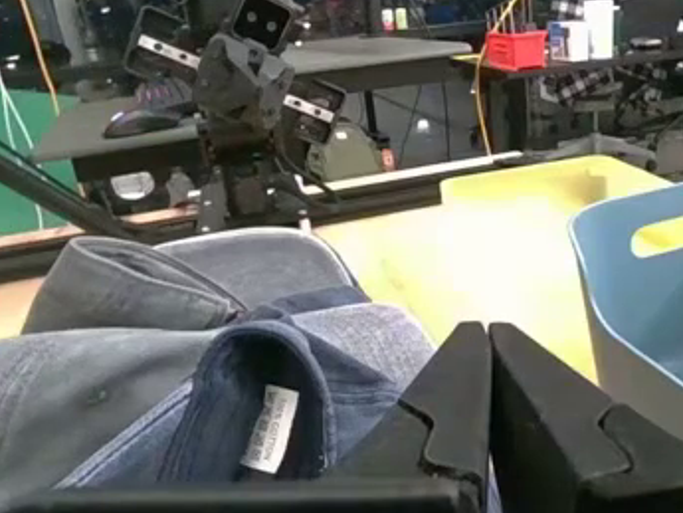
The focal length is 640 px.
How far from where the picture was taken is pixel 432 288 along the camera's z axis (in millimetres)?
556

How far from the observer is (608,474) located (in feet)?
0.184

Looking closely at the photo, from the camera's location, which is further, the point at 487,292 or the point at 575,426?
the point at 487,292

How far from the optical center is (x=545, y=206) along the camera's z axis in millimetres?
663

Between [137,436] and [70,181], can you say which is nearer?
[137,436]

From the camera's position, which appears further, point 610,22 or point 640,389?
point 610,22

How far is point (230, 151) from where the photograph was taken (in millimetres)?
733

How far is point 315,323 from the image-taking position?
32.8cm

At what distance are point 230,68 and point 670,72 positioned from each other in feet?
13.555

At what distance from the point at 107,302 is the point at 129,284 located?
0.016m

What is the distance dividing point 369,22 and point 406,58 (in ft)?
1.599

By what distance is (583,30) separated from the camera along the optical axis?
8.318 feet

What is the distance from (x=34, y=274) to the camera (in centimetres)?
77.4

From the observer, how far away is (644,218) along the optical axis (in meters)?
0.371

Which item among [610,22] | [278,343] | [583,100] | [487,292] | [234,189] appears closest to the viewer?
[278,343]

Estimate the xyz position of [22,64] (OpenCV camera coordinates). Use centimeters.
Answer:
(-171.9, -105.3, 372.7)

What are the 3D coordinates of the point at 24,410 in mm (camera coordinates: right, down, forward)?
(-133, 65, 295)

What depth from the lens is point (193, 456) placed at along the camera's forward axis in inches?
8.81

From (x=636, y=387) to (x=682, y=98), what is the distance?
15.215 ft

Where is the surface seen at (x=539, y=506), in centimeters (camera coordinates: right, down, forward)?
(2.3, 2.8, 7.1)

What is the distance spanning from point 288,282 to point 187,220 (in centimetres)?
40.0

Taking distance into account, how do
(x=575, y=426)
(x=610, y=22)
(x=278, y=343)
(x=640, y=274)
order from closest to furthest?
1. (x=575, y=426)
2. (x=278, y=343)
3. (x=640, y=274)
4. (x=610, y=22)

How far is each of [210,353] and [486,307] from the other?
32.2cm
